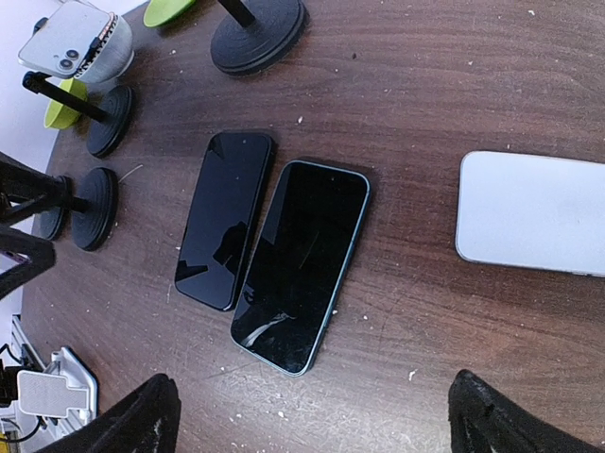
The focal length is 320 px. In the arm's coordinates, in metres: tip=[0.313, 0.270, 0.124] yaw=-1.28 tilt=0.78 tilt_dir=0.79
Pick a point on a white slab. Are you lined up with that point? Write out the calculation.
White slab: pixel (534, 213)
Going straight down, the gripper lands at: (386, 347)
Gap right in the image ≈ 0.101 m
Gap up in the image ≈ 0.074 m
Image right, in the arm's axes = (cos(yaw), sin(yaw)) = (cos(-1.28), sin(-1.28)) = (0.287, -0.958)
Image up, in the arm's axes = (-sin(yaw), cos(yaw)) = (0.958, 0.287)
Move = gap right · image right + gap up · image up = 0.101 · (0.287, -0.958) + 0.074 · (0.958, 0.287) = (0.100, -0.076) m
Target = tip + move = (0.313, 0.270) + (0.100, -0.076) = (0.413, 0.194) m
Distance to move = √(0.100² + (-0.076)²) = 0.126 m
Lined up (within 0.02 m)? 0.126 ≥ 0.02, so no
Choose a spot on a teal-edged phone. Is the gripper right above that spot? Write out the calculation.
Teal-edged phone: pixel (302, 264)
Going straight down, the gripper lands at: (386, 347)
Gap right in the image ≈ -0.054 m
Gap up in the image ≈ 0.058 m
Image right, in the arm's axes = (cos(yaw), sin(yaw)) = (cos(-1.28), sin(-1.28)) = (0.287, -0.958)
Image up, in the arm's axes = (-sin(yaw), cos(yaw)) = (0.958, 0.287)
Move = gap right · image right + gap up · image up = -0.054 · (0.287, -0.958) + 0.058 · (0.958, 0.287) = (0.040, 0.068) m
Target = tip + move = (0.313, 0.270) + (0.040, 0.068) = (0.353, 0.338) m
Distance to move = √(0.040² + 0.068²) = 0.079 m
Lined up (within 0.02 m)? 0.079 ≥ 0.02, so no
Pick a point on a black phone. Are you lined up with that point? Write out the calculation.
Black phone: pixel (226, 218)
Going straight down, the gripper lands at: (386, 347)
Gap right in the image ≈ -0.121 m
Gap up in the image ≈ 0.099 m
Image right, in the arm's axes = (cos(yaw), sin(yaw)) = (cos(-1.28), sin(-1.28)) = (0.287, -0.958)
Image up, in the arm's axes = (-sin(yaw), cos(yaw)) = (0.958, 0.287)
Move = gap right · image right + gap up · image up = -0.121 · (0.287, -0.958) + 0.099 · (0.958, 0.287) = (0.060, 0.144) m
Target = tip + move = (0.313, 0.270) + (0.060, 0.144) = (0.373, 0.414) m
Distance to move = √(0.060² + 0.144²) = 0.156 m
Lined up (within 0.02 m)? 0.156 ≥ 0.02, so no
